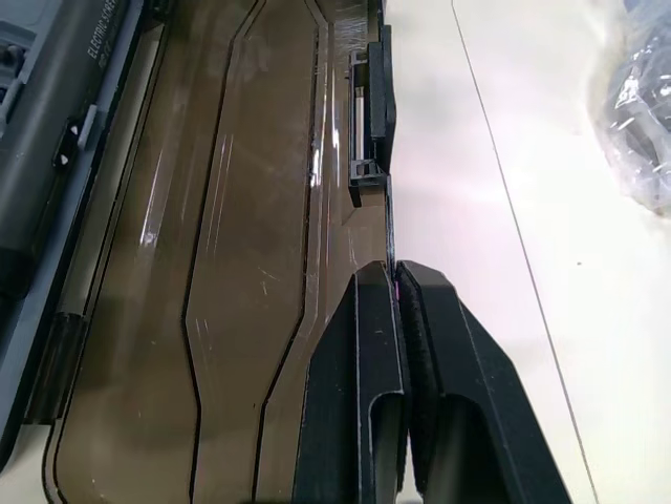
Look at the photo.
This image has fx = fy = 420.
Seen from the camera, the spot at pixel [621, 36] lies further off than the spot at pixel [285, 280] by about 247 mm.
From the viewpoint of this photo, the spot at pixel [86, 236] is 149 mm away.
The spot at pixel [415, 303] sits 75 mm from the camera.
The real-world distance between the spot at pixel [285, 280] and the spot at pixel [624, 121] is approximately 367 mm.
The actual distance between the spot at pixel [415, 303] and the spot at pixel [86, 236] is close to 129 mm.
